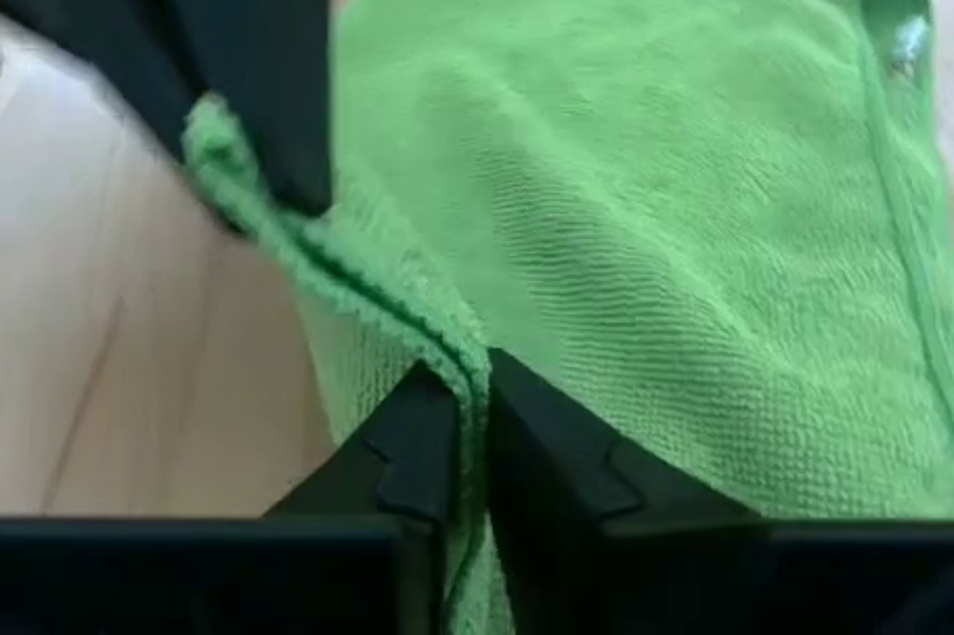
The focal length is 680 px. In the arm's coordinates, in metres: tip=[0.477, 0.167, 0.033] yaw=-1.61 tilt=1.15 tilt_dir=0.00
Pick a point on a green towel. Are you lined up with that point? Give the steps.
Green towel: pixel (640, 208)
Where the gripper would land if it went straight down: (460, 378)
Error right in the picture ≈ 0.051 m
Error up in the picture ≈ 0.072 m
Picture right, in the arm's axes = (cos(yaw), sin(yaw)) = (cos(-1.61), sin(-1.61)) = (-0.039, -0.999)
Picture up, in the arm's axes = (-sin(yaw), cos(yaw)) = (0.999, -0.039)
Move = error right × picture right + error up × picture up = 0.051 × (-0.039, -0.999) + 0.072 × (0.999, -0.039) = (0.070, -0.054) m
Goal = tip + move = (0.477, 0.167) + (0.070, -0.054) = (0.547, 0.113) m
Length of the move = √(0.070² + (-0.054)²) = 0.088 m
Lined up (within 0.02 m)? 0.088 ≥ 0.02, so no
